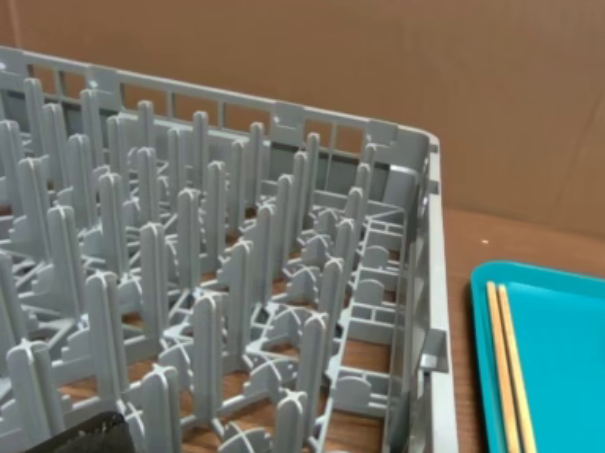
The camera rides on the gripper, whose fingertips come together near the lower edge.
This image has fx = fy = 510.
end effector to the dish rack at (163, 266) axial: 0.20 m
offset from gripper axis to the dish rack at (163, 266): Left: 0.13 m and down: 0.06 m
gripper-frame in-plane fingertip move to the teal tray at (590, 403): Right: 0.15 m and down: 0.18 m
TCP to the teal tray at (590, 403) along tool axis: 0.21 m
